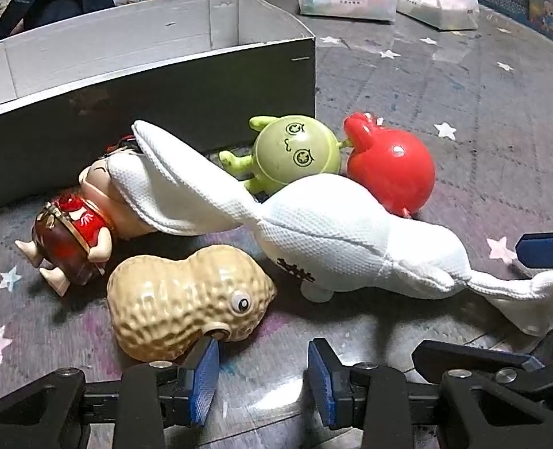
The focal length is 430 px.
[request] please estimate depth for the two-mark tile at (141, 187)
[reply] two-mark tile not visible
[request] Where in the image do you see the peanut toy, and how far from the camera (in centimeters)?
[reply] (187, 300), 16.8 cm
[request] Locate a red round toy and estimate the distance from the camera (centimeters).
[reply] (394, 170), 21.8 cm
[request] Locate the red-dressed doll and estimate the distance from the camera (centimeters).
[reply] (78, 231), 18.3 cm
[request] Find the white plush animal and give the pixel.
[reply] (341, 236)
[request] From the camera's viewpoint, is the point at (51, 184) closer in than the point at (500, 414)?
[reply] no
